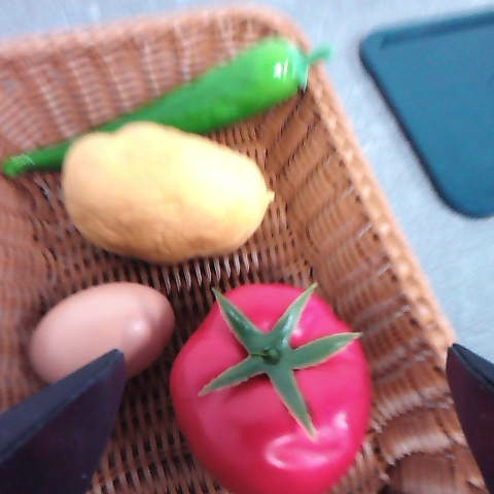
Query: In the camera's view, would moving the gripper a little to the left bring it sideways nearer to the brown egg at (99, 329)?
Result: yes
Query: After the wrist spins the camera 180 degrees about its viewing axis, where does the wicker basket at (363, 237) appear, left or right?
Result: left
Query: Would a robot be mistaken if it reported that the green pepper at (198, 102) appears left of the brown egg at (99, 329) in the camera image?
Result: yes
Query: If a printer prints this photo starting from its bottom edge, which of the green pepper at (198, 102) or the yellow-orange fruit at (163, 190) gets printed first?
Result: the yellow-orange fruit
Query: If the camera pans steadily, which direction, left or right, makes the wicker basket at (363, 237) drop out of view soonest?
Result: left
